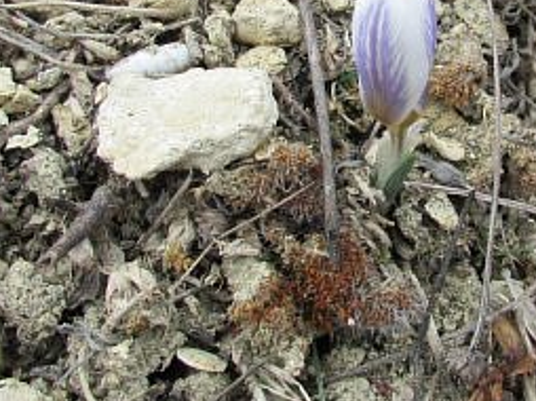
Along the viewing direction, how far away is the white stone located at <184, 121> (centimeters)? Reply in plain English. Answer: Estimated at 25.8cm.
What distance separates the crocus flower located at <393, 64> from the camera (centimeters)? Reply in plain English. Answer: 24.5cm or so.
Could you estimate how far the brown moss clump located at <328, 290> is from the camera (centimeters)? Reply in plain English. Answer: Depth: 25.2cm.
